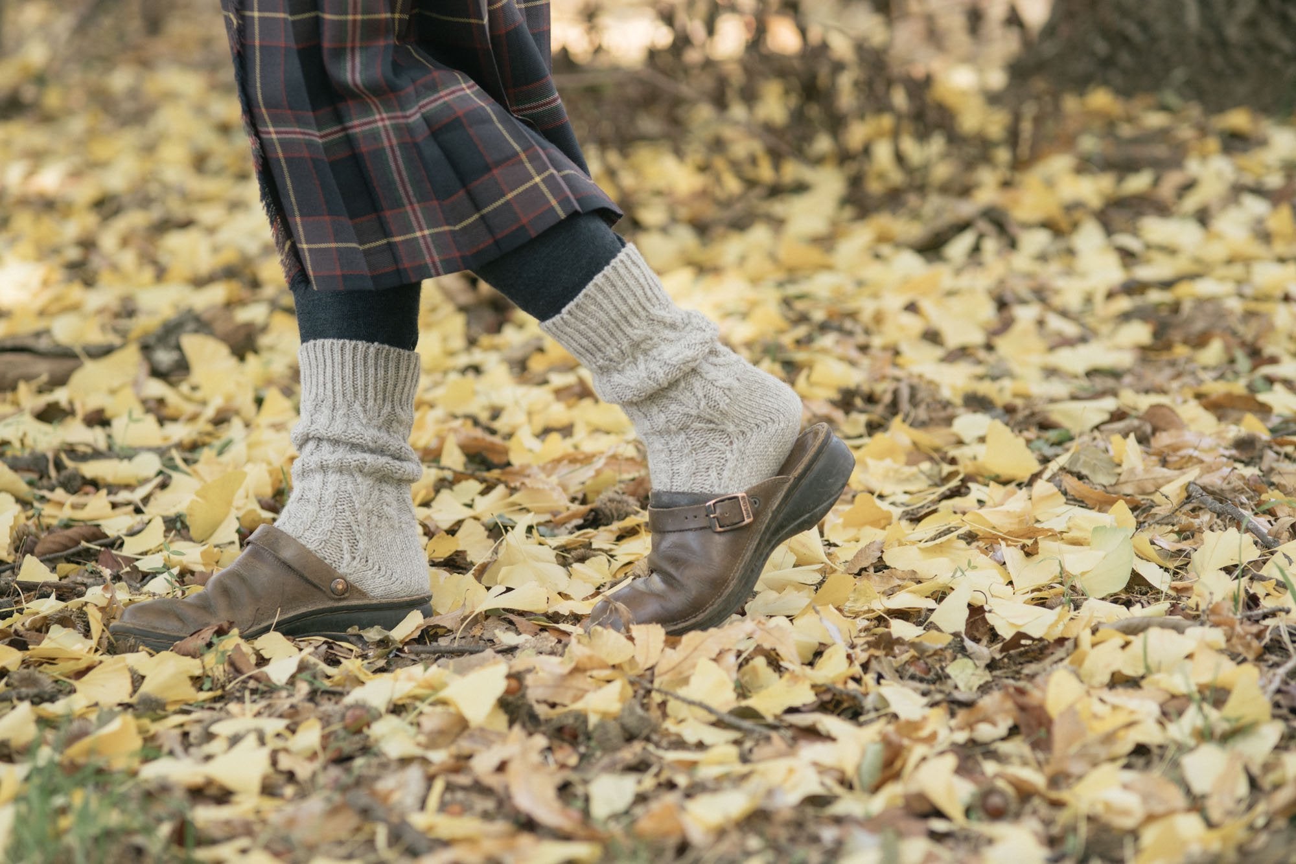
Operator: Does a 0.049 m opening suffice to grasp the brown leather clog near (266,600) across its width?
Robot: no
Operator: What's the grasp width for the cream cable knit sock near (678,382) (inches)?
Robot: 3.6 in, roughly.
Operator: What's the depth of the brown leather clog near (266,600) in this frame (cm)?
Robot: 139.4 cm, roughly.
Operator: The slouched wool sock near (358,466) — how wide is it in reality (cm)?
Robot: Somewhere near 10.0 cm.
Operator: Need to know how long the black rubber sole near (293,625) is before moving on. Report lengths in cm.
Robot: I make the black rubber sole near (293,625) about 25.3 cm.
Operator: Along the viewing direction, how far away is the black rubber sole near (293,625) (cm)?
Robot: Maybe 140.9 cm.
